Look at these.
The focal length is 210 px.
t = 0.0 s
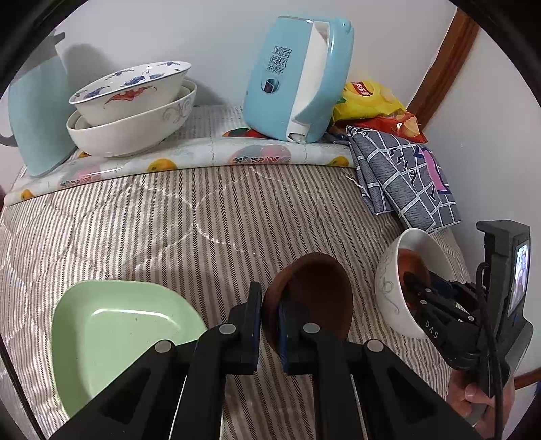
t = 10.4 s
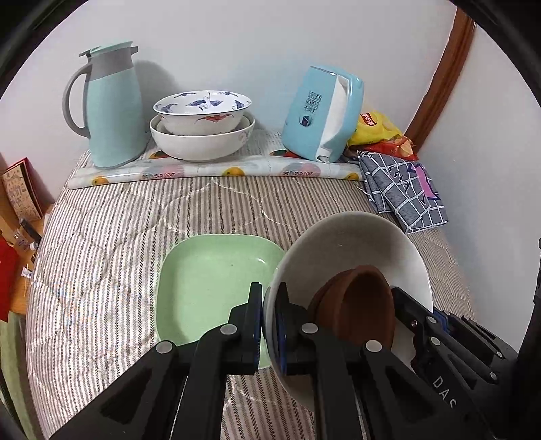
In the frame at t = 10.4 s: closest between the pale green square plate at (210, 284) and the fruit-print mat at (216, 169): pale green square plate
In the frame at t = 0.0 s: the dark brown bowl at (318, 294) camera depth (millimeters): 128
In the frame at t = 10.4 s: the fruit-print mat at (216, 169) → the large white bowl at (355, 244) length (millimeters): 267
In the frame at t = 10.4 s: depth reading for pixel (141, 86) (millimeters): 302
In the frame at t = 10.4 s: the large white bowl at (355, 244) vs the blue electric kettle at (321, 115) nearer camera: large white bowl
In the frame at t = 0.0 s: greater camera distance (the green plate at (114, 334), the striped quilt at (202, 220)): striped quilt
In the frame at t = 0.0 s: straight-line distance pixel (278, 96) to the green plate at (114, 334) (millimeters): 323
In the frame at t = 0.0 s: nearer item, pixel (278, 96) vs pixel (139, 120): pixel (139, 120)
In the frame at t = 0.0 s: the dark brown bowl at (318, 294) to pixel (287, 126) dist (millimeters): 235
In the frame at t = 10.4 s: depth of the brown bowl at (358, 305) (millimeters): 122
